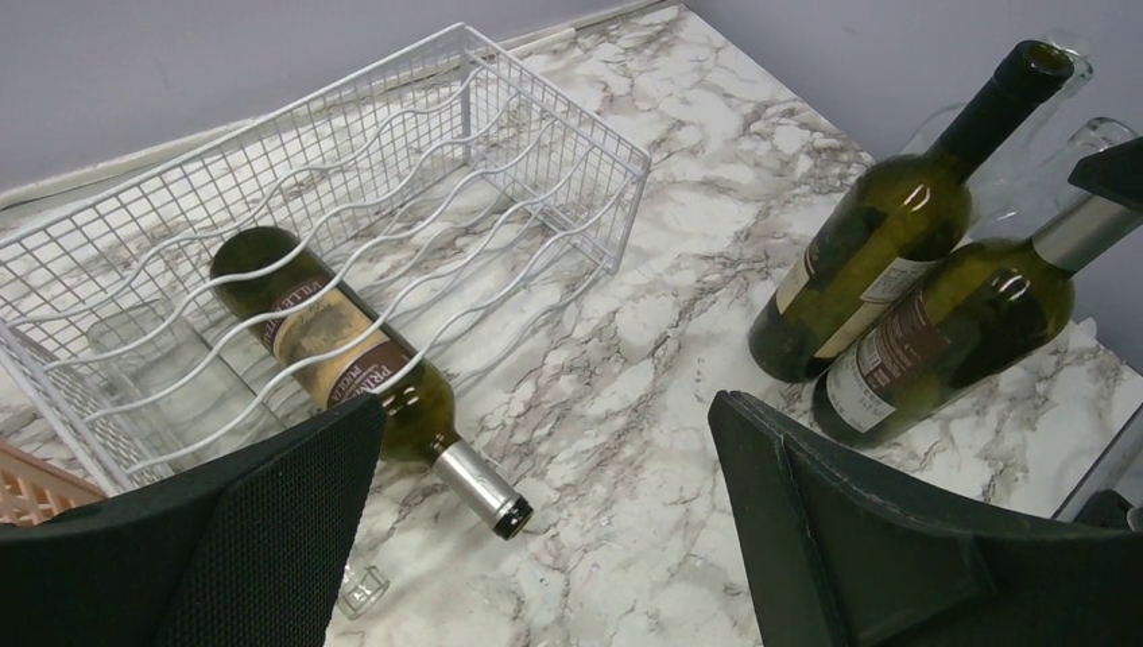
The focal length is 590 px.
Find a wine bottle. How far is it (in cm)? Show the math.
Location: (985, 309)
Opposite edges: (957, 250), (1031, 353)
Size in the image = √((1031 − 957)² + (353 − 250)²) = 127 px
Real size ≈ 7.3 cm
Distance from the camera = focal length × real size / size in the image = 590 × 7.3 / 127 = 33.9 cm
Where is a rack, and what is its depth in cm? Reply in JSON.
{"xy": [438, 171], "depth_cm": 58.5}
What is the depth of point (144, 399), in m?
0.396
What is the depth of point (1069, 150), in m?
0.337
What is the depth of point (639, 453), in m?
0.459
